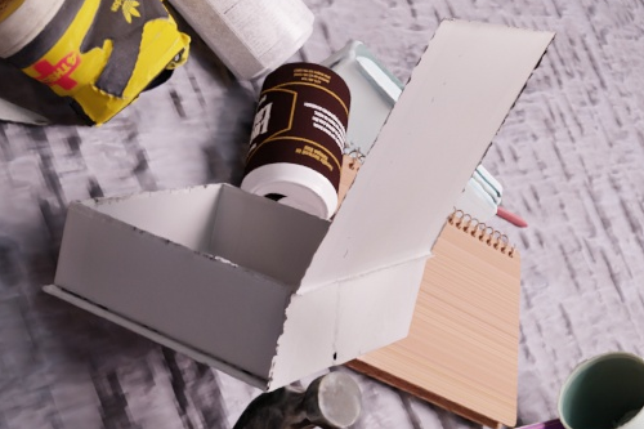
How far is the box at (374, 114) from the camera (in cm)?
100.5
